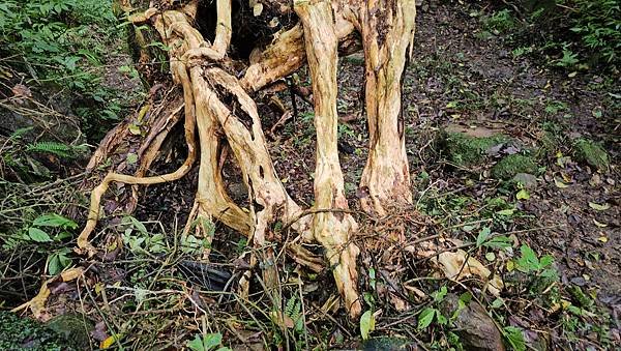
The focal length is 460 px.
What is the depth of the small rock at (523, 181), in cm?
427.7
